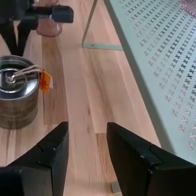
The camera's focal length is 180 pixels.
The side of the gripper that the orange tag @ (x=44, y=82) is on is the left.
Along where the gripper points, the separation between its tips and the squat silvery candle stick holder @ (x=9, y=98) is 105 millimeters.
Along the tool axis, the orange tag @ (x=44, y=82) sits beyond the tool tip by 167 millimeters.
